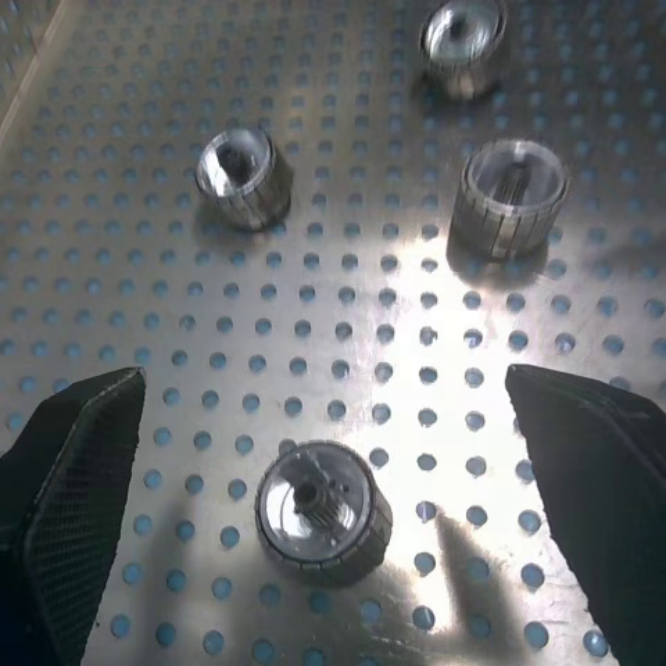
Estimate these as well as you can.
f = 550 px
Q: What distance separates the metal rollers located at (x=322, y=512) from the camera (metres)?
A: 0.156
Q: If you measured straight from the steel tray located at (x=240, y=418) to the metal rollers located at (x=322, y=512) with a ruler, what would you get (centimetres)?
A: 4.3
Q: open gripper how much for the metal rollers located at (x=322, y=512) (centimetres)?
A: 3.7
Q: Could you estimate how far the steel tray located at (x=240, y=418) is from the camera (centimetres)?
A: 18.3
